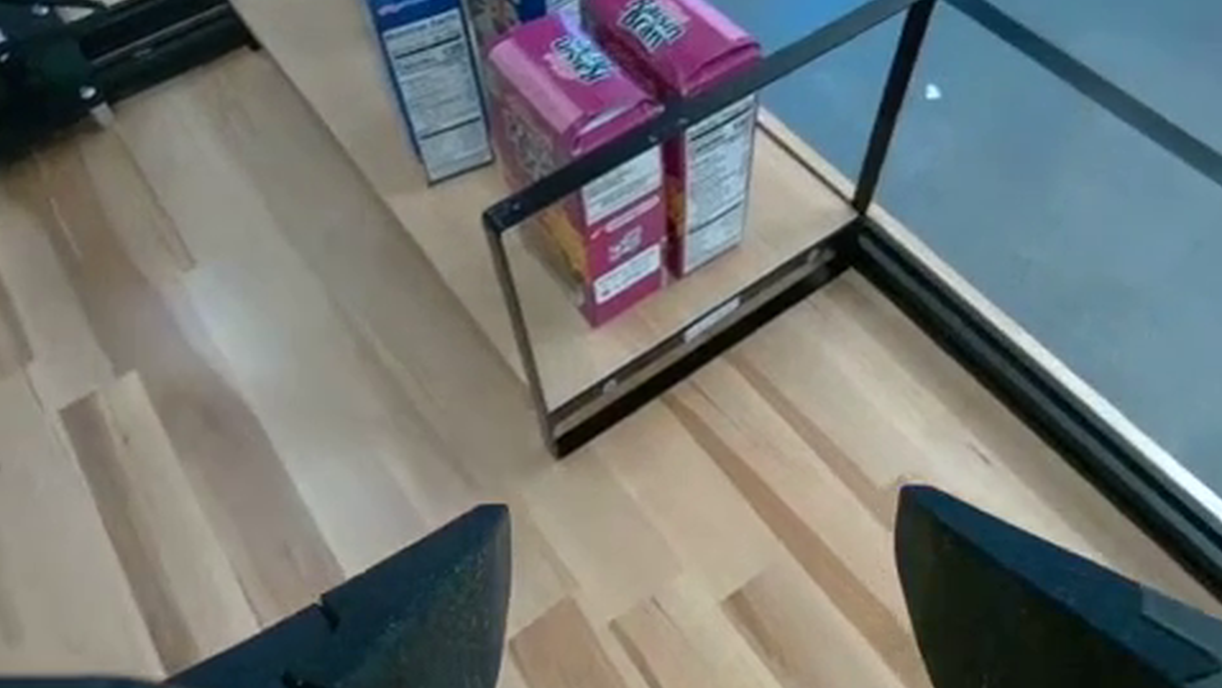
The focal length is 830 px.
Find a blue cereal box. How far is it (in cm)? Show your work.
Location: (415, 60)
Edge pixels: (380, 51), (464, 20)
Apparent size = √((464 - 380)² + (51 - 20)²) = 90 px
Physical size ≈ 4.1 cm
Distance = focal length × physical size / apparent size = 830 × 4.1 / 90 = 37.8 cm
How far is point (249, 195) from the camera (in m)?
0.52
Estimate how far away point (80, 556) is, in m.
0.40
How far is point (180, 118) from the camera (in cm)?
55.8
